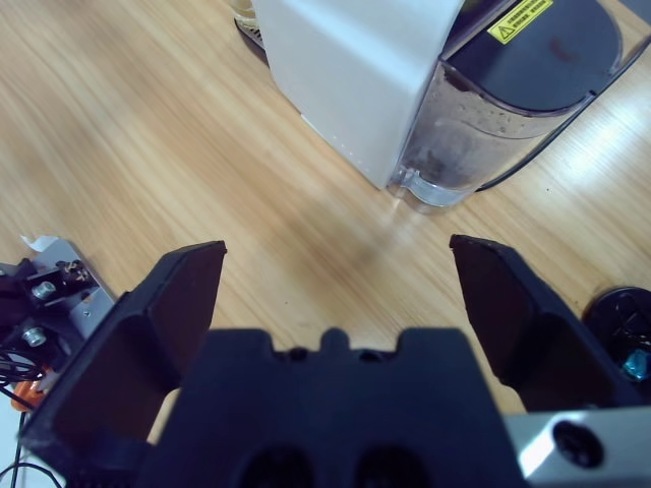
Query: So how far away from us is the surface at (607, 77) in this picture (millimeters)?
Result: 153mm or so.
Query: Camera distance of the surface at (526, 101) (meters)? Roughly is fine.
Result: 0.15m or so.
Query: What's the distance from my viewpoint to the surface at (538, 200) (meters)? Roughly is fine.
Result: It's 0.32m away.
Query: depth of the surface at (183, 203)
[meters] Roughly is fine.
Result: Depth: 0.32m.
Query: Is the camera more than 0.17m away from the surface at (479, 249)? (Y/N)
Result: N
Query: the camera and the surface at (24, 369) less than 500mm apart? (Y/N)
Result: Y
